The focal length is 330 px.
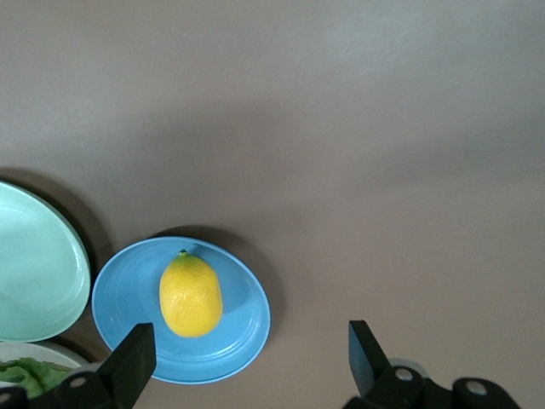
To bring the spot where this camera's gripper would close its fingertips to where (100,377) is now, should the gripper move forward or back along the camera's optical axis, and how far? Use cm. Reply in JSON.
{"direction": "back", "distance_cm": 5.4}

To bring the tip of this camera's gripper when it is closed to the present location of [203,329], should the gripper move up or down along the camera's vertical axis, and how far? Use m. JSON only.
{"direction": "down", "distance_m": 0.065}

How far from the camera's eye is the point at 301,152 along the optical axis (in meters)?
0.329

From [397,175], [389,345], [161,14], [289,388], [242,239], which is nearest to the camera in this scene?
[161,14]

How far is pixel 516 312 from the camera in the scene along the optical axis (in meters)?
0.390

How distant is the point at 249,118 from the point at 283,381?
33.9cm

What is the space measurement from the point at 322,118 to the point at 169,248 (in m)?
0.207

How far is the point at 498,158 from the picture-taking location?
1.073 ft

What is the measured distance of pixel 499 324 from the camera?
0.396m

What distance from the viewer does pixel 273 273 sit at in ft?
1.238

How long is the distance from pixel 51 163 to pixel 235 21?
23.3cm

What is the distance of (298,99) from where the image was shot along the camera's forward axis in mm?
312

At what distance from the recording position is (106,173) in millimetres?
339

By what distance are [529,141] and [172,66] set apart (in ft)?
1.154

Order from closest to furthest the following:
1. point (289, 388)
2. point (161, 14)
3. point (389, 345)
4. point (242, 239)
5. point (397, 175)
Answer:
point (161, 14) < point (397, 175) < point (242, 239) < point (389, 345) < point (289, 388)

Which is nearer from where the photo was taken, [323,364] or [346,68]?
[346,68]

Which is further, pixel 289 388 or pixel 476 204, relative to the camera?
pixel 289 388

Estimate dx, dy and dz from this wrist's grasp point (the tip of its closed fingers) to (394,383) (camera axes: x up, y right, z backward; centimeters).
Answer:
(0.5, 4.8, 6.4)

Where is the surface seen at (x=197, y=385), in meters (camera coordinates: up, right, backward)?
(-0.241, -0.104, -0.439)

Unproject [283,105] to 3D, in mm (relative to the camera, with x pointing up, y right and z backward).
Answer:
(96, 9, -314)

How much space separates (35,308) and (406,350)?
448 mm

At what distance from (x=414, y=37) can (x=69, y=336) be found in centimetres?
51.1

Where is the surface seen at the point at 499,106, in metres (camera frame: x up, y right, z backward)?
(0.094, 0.214, -0.311)

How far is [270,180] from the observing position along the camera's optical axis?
33.9 centimetres

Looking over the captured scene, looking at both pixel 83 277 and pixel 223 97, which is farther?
pixel 83 277

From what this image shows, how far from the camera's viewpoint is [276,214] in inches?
13.86

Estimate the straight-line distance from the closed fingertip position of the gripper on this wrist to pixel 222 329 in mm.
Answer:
246
